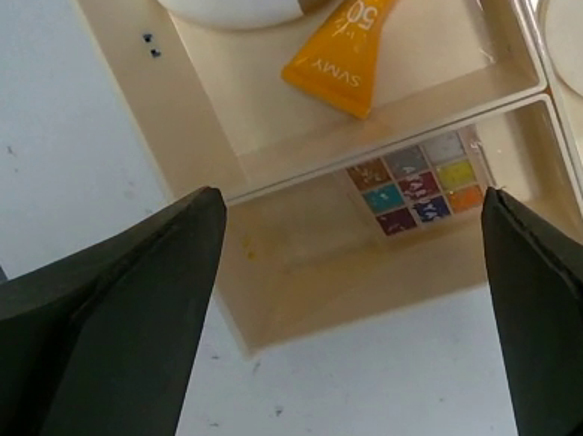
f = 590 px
Query: If a loop walks image rows from top to bottom, which of the small square compact at [417, 182] or the orange tube at [355, 33] does it hit first?
Result: the orange tube
Query: If the items were numbered upward starting from the bottom of the picture, which of the small square compact at [417, 182] or the orange tube at [355, 33] gets the smaller number?
Result: the small square compact
